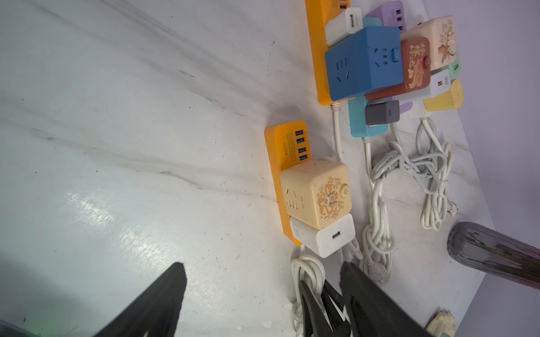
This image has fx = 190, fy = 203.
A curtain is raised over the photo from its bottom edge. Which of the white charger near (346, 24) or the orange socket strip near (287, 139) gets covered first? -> the orange socket strip
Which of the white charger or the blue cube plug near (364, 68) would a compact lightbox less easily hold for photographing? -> the blue cube plug
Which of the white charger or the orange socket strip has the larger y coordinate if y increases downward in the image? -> the orange socket strip
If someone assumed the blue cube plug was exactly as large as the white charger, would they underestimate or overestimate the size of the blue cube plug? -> underestimate
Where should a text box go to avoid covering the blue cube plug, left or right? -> left
